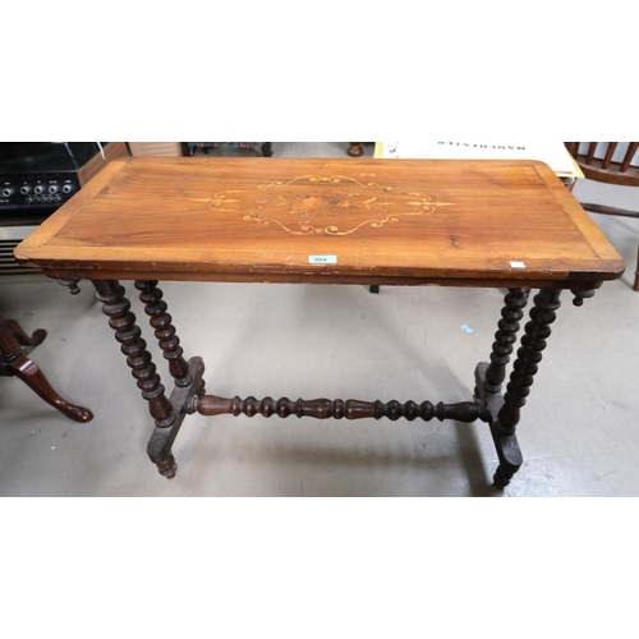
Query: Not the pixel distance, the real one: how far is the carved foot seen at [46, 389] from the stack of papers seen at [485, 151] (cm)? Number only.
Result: 108
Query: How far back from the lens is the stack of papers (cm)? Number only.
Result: 133
